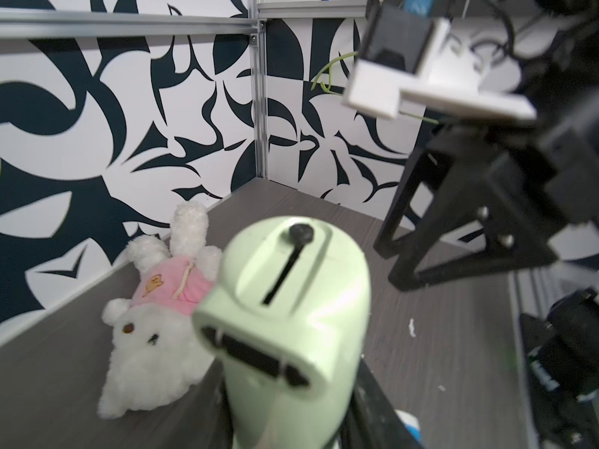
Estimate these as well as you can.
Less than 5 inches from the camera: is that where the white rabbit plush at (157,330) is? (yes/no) no
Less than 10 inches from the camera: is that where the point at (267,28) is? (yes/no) no
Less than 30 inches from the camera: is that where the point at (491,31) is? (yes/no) yes
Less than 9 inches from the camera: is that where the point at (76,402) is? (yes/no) no
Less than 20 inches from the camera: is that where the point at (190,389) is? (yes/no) yes
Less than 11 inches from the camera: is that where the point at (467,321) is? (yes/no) no
